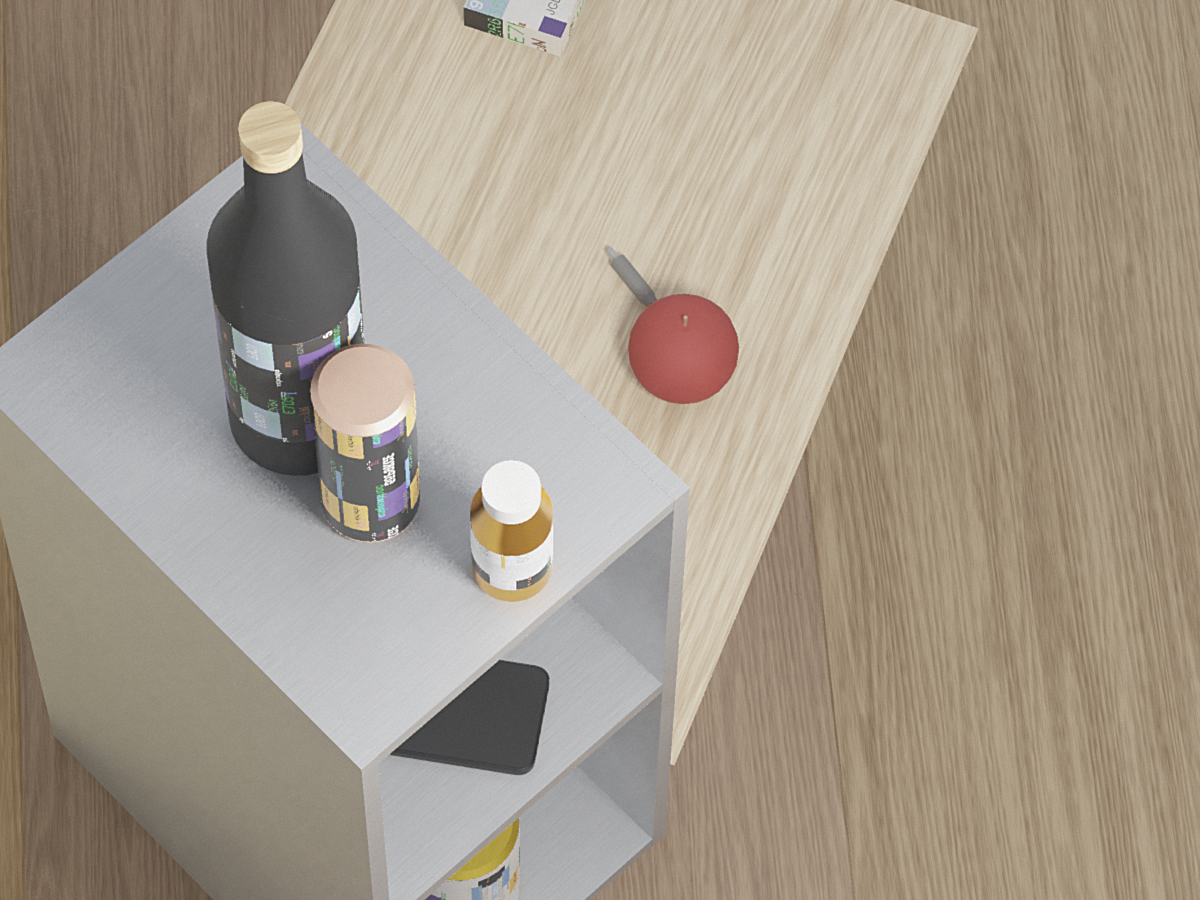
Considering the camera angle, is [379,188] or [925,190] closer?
[379,188]

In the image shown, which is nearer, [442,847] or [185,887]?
[442,847]

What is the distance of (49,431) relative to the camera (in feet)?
7.963

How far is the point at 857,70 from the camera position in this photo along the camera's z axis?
10.245ft

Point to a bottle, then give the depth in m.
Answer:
[280,291], 2.243 m

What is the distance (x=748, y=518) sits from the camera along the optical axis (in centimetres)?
296.7

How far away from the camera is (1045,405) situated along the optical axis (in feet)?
12.195

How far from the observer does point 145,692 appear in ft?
8.562

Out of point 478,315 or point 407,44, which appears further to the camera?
point 407,44

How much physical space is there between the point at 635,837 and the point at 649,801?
0.184 ft

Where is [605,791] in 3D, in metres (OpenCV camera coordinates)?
(0.004, 0.217, 2.863)

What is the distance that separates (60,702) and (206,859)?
13.7 cm

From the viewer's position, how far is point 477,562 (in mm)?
2364

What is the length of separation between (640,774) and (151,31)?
690 mm

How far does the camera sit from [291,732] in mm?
2405

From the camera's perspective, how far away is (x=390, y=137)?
3.094 metres

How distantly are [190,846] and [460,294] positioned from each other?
0.496 metres

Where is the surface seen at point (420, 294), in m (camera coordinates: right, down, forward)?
(-0.098, -0.085, 2.468)
